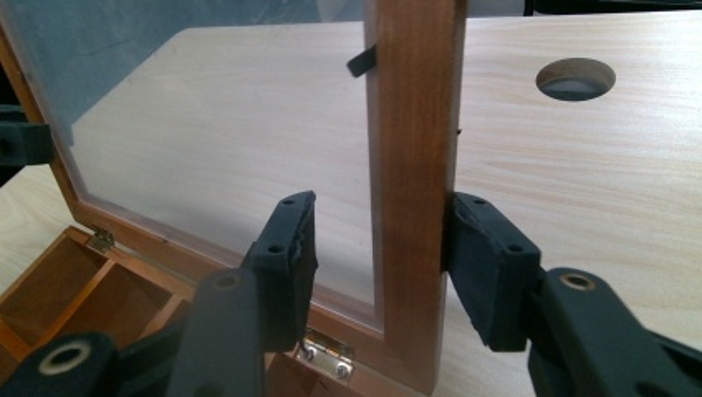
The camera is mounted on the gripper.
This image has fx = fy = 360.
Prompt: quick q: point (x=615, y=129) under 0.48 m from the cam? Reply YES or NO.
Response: YES

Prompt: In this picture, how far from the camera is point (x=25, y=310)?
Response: ~0.230 m

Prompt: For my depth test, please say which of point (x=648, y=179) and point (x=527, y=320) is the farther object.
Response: Point (x=648, y=179)

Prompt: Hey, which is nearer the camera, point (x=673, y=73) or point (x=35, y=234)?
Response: Point (x=673, y=73)

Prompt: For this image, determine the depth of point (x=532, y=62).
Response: ~0.281 m

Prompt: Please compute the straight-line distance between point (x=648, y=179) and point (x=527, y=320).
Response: ~0.185 m

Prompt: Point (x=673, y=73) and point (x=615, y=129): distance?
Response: ~0.063 m

